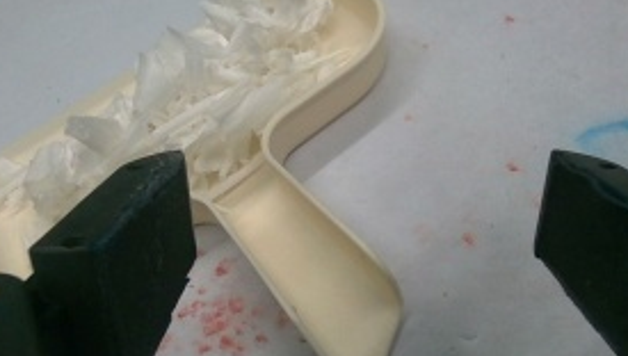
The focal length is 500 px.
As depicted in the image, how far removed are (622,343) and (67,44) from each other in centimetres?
27.8

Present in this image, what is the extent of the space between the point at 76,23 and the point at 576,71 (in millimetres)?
248

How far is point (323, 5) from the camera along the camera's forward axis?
0.20m

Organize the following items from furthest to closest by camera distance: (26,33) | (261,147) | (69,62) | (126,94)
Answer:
1. (26,33)
2. (69,62)
3. (126,94)
4. (261,147)

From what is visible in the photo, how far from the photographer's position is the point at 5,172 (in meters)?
0.21

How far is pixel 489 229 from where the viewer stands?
0.14m

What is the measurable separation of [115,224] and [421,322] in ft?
0.29

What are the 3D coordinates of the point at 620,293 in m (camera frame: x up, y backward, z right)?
(-0.019, -0.079, 0.052)

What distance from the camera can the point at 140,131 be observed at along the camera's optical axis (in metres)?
0.17

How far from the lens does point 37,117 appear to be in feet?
0.78

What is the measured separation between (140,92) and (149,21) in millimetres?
100

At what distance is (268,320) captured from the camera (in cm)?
14.5

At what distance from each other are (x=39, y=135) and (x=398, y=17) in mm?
163

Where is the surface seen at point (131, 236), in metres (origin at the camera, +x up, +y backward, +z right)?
(-0.010, -0.082, -0.030)

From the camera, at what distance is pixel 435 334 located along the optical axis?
0.425 ft

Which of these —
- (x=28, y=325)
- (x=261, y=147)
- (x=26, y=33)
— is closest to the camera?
(x=28, y=325)

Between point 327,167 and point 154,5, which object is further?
point 154,5

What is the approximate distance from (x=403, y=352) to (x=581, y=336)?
0.149ft

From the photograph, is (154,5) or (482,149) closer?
(482,149)

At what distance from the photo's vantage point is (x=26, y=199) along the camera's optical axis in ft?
0.66

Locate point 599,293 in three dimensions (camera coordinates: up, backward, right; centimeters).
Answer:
(-2.1, -8.5, 5.1)

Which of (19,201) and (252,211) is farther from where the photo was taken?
(19,201)

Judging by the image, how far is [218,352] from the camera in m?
0.14
